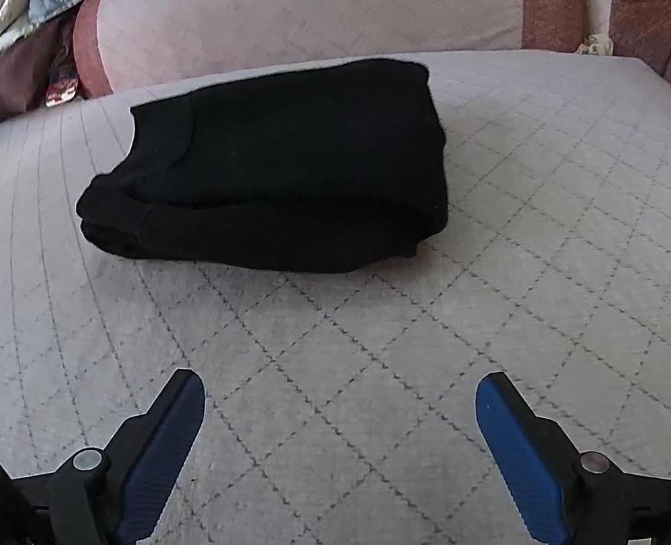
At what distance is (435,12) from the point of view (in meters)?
0.434

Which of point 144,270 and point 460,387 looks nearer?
point 460,387

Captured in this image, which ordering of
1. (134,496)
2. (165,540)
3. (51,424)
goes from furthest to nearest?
(51,424), (165,540), (134,496)

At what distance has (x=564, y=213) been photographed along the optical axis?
0.222 meters

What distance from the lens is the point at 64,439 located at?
16.3 cm

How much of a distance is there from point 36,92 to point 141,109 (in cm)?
48.1

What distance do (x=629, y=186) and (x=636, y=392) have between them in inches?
6.38

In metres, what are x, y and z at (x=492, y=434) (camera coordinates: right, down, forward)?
(0.041, 0.043, 0.098)

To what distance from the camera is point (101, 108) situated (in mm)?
480

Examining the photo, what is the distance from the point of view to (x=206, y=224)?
193 mm

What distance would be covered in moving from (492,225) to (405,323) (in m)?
0.083

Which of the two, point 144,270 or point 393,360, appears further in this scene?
point 144,270

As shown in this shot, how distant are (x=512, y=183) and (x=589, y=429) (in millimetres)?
165

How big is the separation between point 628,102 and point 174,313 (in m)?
0.441

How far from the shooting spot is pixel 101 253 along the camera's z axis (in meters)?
0.259

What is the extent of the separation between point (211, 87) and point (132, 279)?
0.139 metres

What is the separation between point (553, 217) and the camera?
0.723 ft

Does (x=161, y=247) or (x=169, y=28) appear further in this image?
(x=169, y=28)

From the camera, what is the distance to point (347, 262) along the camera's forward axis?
7.74 inches

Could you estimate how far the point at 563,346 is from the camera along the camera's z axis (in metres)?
0.164

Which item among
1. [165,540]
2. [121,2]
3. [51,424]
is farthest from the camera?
[121,2]

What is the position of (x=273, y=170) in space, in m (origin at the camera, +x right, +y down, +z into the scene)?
(-0.030, -0.049, 0.195)

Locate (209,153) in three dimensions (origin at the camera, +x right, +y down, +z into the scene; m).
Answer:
(-0.070, -0.065, 0.214)
